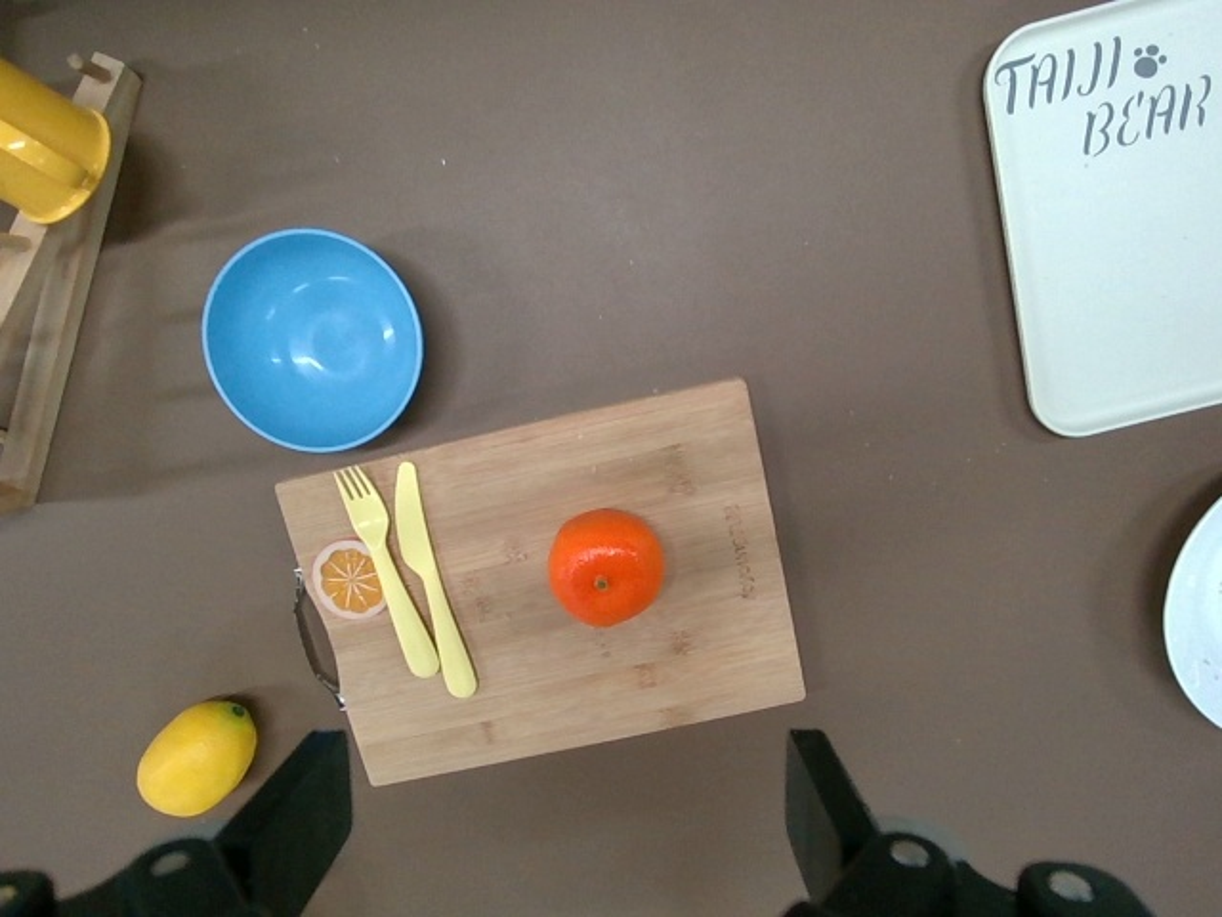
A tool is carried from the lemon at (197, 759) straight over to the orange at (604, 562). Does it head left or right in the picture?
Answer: Right
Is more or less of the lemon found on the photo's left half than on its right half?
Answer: More
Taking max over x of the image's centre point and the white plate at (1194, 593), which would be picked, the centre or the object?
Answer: The object
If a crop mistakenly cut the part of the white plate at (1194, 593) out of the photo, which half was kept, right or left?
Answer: Left
